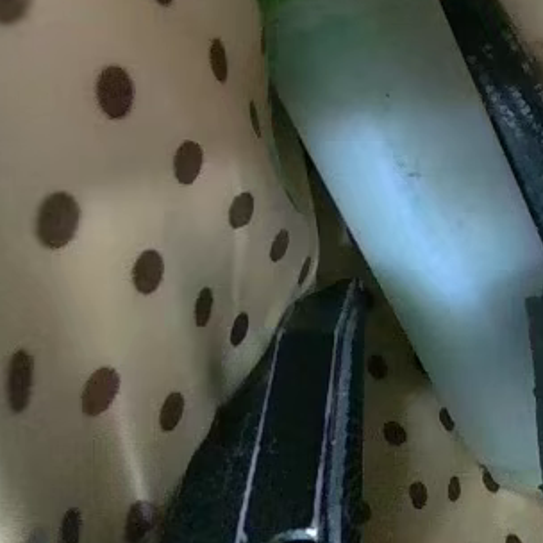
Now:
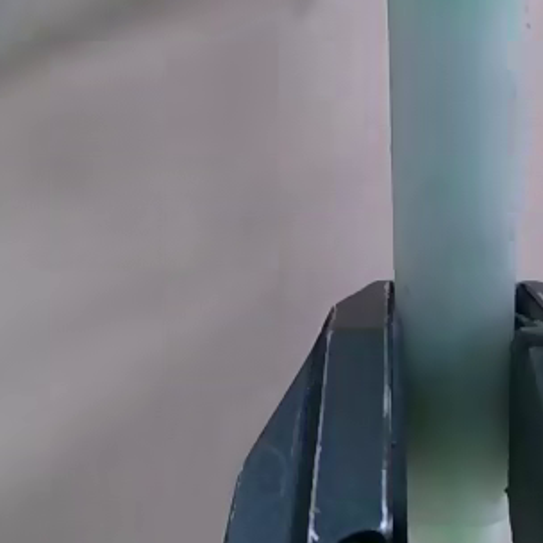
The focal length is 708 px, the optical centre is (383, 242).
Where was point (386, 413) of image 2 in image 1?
on the gripper
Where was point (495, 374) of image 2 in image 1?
moved
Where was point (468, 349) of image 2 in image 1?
moved
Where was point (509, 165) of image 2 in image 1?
moved
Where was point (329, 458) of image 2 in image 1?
on the gripper
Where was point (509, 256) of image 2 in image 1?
moved
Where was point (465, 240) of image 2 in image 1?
moved
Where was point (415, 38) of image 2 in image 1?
moved
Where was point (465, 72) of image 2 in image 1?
moved
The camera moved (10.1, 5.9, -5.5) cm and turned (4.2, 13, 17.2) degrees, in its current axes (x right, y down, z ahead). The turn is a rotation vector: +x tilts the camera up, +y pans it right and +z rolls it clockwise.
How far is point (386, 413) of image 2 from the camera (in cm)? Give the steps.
Same point in image 1: it moves with the camera, so can't triangulate
Depth by eye ~ 6.5 cm
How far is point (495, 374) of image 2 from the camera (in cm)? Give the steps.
Same point in image 1: it moved, so can't triangulate
Depth by eye ~ 8.3 cm
